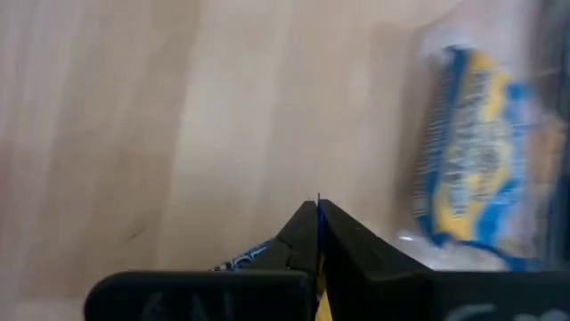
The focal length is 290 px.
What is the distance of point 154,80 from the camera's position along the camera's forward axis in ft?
0.44

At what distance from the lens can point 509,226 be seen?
186 mm

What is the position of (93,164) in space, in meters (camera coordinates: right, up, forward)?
(-0.083, -0.001, 0.123)

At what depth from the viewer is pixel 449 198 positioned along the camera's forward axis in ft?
0.57

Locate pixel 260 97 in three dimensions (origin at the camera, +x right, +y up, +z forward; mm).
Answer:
(-14, 35, 156)

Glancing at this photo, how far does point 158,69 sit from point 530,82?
0.32 meters

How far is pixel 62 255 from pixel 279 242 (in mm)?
105

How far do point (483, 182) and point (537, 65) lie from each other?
0.580 feet

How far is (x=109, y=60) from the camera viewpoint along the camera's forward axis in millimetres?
126

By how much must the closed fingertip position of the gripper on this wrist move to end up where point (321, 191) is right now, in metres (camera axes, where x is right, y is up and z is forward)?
(0.010, 0.001, 0.062)

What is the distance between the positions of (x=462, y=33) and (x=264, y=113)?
0.609 feet

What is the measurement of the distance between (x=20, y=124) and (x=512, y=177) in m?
0.27

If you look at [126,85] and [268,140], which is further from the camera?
[268,140]

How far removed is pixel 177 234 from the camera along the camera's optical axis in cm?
13.7

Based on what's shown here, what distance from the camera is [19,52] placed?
0.11 metres

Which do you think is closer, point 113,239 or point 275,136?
point 113,239

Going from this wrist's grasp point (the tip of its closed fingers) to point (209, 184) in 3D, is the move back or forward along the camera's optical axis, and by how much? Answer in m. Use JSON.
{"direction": "forward", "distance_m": 0.035}

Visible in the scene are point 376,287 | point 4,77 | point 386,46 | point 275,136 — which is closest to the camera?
point 376,287

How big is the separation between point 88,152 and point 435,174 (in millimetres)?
187

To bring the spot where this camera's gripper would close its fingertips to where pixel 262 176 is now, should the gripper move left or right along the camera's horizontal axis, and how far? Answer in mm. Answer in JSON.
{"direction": "left", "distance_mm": 24}

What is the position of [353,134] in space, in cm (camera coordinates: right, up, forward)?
(4.2, 1.7, 18.1)

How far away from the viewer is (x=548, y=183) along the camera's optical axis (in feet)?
0.70

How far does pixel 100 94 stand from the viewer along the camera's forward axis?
125 millimetres

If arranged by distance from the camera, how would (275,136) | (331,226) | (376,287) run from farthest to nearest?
(275,136) > (331,226) > (376,287)

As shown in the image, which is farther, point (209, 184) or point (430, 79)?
point (430, 79)

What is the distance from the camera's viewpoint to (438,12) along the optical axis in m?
0.22

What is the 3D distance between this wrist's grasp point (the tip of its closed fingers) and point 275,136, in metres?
0.06
